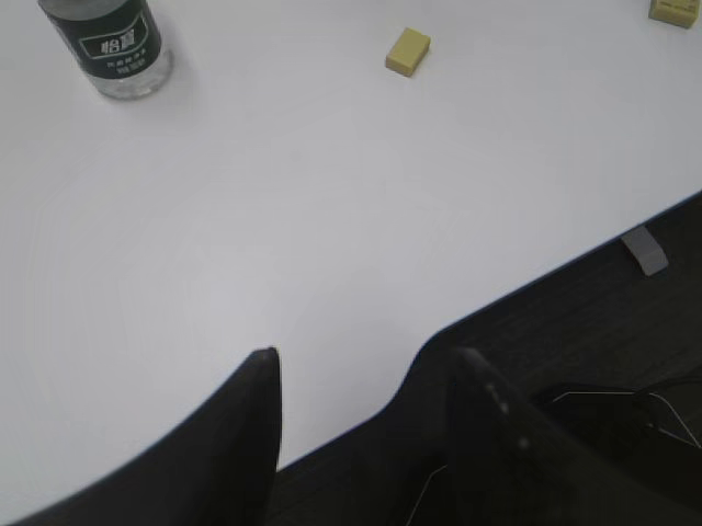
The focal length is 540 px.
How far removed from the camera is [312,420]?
0.975 feet

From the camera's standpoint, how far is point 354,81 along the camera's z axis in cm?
38.7

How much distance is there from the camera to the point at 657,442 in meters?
0.628

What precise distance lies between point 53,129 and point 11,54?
0.256 ft

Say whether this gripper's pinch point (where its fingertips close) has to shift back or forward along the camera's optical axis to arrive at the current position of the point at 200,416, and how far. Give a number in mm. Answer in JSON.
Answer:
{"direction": "back", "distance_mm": 32}

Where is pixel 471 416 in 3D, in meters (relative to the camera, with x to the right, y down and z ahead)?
(0.022, 0.031, 0.098)

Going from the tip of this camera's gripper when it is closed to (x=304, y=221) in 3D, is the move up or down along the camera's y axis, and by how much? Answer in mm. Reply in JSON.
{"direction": "up", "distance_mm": 50}

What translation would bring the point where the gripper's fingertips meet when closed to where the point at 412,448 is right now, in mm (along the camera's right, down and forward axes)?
(101, 310, 795)

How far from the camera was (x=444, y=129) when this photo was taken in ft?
1.221

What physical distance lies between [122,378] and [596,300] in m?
0.915

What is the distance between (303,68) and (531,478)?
0.361 meters

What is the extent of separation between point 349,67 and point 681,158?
0.236 m

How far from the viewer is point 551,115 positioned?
37.8 cm

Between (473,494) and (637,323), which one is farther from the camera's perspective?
(637,323)

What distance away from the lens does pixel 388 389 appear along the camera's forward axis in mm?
304

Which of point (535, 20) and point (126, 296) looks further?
point (535, 20)

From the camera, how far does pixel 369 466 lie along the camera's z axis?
0.904 metres

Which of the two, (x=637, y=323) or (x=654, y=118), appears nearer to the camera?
(x=654, y=118)

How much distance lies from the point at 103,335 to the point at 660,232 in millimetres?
1058

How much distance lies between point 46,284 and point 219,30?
21.6 centimetres

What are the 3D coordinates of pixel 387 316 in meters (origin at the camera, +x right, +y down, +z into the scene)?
(0.022, 0.043, 0.321)

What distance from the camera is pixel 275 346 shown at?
12.30 inches

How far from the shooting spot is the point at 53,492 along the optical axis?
11.07 inches

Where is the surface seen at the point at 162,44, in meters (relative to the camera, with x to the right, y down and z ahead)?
(-0.128, -0.136, 0.368)

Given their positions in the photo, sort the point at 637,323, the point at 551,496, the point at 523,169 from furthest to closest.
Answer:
1. the point at 637,323
2. the point at 523,169
3. the point at 551,496

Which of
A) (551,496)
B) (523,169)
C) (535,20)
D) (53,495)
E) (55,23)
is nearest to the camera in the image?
(551,496)

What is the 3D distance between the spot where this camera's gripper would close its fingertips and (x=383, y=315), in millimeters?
201
